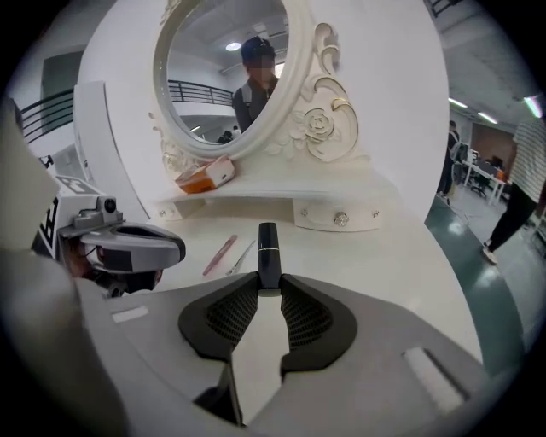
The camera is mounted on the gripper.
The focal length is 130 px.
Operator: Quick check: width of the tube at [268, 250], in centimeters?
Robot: 2.0
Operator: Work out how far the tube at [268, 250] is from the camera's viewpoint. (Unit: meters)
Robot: 0.121
